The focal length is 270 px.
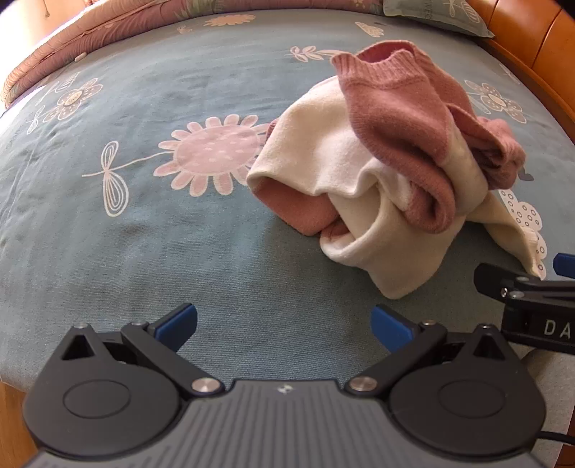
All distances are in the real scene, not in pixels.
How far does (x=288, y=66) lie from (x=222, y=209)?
0.31 metres

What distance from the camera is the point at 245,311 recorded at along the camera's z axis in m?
0.20

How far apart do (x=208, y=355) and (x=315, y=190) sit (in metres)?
0.15

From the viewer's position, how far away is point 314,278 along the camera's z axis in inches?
8.43

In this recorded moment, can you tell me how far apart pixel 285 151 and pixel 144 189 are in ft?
0.53

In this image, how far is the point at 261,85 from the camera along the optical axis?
35.5cm

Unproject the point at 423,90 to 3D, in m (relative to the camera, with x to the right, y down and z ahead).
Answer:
(0.079, -0.086, 0.119)

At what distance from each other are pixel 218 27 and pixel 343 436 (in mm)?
799

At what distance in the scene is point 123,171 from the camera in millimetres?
275

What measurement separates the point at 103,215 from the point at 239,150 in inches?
6.70

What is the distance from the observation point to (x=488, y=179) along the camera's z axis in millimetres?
169

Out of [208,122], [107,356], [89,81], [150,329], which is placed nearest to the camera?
[107,356]

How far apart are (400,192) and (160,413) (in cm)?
15.2

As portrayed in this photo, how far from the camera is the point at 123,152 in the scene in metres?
0.29

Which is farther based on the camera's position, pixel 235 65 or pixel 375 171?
pixel 235 65

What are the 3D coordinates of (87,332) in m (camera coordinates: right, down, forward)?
(-0.073, 0.033, 0.076)

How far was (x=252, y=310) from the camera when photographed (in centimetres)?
20.4

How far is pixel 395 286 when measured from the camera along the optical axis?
7.23 inches

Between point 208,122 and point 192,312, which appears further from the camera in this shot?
point 208,122

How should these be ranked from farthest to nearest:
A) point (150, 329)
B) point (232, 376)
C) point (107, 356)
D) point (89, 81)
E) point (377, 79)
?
point (89, 81) > point (232, 376) > point (377, 79) > point (150, 329) > point (107, 356)

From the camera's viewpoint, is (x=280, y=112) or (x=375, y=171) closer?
(x=375, y=171)

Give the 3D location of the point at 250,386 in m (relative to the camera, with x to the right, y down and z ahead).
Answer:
(-0.009, 0.036, 0.061)

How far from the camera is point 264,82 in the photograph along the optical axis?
0.36 meters
